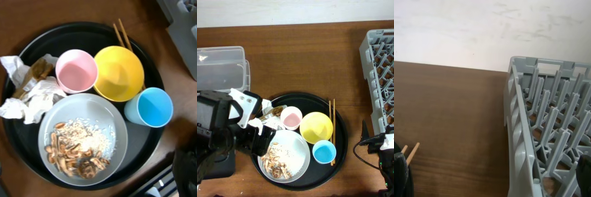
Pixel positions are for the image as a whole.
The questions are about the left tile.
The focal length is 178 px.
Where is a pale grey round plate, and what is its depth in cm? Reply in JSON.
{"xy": [119, 143], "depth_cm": 39.2}
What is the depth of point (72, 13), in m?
0.429
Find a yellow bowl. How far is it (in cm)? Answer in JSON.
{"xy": [119, 73], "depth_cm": 42.3}
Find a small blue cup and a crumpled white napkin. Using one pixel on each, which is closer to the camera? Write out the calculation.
Small blue cup: pixel (148, 107), depth ~ 39.9 cm
Crumpled white napkin: pixel (31, 101), depth ~ 32.5 cm
Compare the depths: 32.5 < 39.9
Closer: crumpled white napkin
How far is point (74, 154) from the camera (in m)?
0.359
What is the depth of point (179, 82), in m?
0.467
